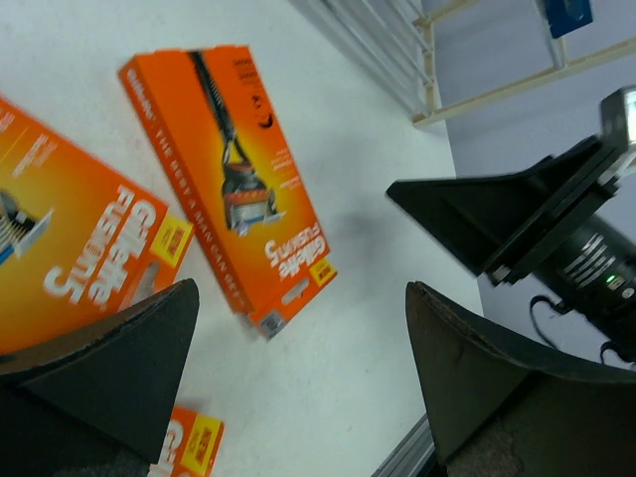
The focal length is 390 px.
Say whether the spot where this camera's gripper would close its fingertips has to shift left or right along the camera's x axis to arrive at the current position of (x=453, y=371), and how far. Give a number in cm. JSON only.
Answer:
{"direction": "right", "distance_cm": 4.0}

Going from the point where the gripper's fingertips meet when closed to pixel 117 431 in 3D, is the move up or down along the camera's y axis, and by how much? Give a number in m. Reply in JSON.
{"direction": "down", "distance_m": 0.027}

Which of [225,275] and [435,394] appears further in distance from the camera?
[225,275]

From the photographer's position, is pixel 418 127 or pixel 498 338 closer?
pixel 498 338

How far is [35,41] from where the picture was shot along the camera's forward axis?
0.205 meters

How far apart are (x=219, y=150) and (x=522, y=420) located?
234 millimetres

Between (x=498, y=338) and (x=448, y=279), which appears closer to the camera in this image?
(x=498, y=338)

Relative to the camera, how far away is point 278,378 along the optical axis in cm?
30.0

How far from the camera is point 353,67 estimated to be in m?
0.457

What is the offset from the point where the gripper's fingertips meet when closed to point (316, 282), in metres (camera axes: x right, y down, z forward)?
(0.005, 0.015, 0.167)

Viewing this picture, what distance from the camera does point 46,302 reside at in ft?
0.559

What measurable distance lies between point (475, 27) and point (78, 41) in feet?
2.193

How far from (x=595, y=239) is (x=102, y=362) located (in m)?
0.260

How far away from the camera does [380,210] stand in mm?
456

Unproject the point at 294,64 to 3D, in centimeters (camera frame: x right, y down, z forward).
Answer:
(-2.0, -17.2, 37.3)

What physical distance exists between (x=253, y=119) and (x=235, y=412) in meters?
0.208

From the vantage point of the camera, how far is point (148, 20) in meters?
0.259

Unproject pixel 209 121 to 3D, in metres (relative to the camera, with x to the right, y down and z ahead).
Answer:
(-0.070, -0.079, 0.254)

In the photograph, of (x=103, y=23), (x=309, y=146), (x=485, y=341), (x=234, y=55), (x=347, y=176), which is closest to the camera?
(x=485, y=341)

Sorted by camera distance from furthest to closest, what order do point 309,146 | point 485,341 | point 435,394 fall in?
point 309,146 → point 435,394 → point 485,341

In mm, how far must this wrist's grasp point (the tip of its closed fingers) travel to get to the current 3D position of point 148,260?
106

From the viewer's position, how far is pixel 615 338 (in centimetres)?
24.1

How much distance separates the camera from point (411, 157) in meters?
0.546

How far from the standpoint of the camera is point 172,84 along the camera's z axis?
0.236m

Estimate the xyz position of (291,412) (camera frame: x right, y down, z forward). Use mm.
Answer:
(-19, 133, 305)

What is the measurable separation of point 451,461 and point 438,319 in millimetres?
36

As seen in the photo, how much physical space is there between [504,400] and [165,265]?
192 mm
